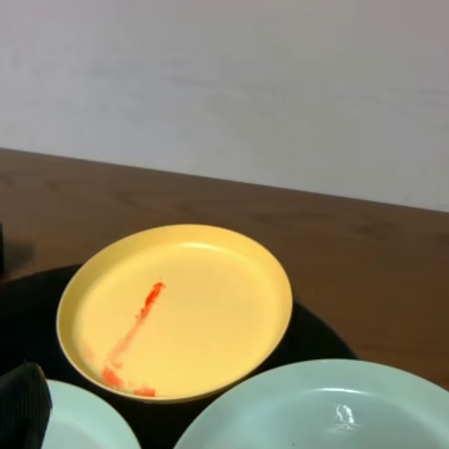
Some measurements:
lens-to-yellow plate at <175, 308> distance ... 34.5cm
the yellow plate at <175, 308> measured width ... 17.8cm
